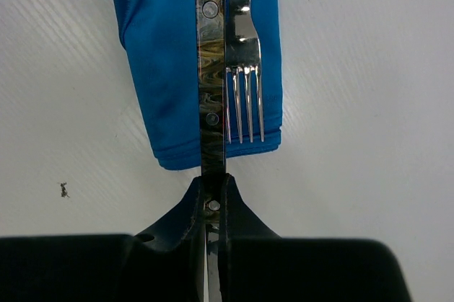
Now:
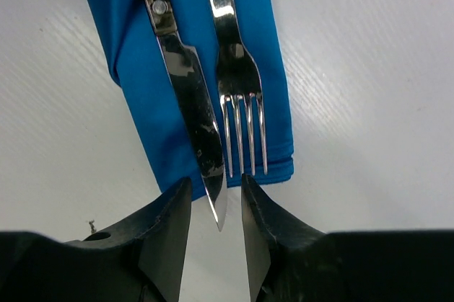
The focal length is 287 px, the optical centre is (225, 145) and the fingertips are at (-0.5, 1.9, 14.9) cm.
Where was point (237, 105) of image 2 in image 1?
[236, 77]
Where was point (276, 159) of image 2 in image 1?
[269, 129]
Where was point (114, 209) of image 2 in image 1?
[88, 172]
